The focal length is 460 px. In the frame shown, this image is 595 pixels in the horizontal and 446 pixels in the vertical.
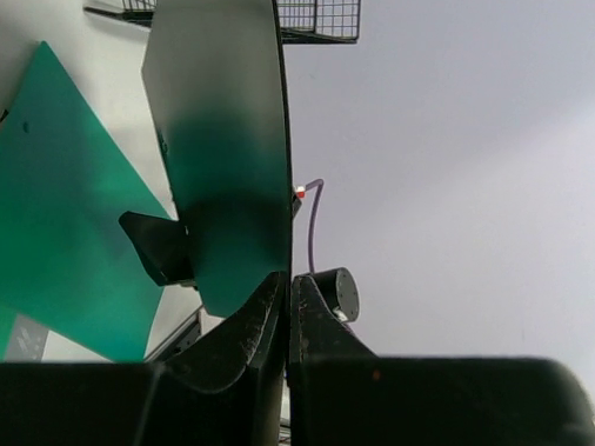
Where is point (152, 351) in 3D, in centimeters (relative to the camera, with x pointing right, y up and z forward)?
(-18.2, -16.1, 57.8)

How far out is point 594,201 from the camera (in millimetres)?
748

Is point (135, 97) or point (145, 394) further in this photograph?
point (135, 97)

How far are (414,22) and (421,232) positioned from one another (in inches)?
13.99

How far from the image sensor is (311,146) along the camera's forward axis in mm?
830

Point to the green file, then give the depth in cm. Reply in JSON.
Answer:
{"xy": [44, 208], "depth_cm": 37.3}

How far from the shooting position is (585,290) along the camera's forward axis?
0.783 metres

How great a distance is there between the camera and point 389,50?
0.772 meters

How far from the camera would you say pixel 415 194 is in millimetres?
811

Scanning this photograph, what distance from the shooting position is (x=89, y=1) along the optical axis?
0.426 m

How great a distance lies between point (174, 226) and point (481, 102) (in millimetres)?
560

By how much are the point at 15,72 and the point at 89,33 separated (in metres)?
0.105

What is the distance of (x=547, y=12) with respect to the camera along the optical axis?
0.711 meters

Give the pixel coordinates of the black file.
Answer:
[225,114]

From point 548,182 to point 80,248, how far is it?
0.712 metres

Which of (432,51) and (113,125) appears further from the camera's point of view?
(432,51)

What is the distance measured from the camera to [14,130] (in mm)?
340

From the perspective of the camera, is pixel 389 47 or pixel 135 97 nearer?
pixel 135 97

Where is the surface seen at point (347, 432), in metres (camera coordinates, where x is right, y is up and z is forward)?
(0.003, -0.014, 0.030)
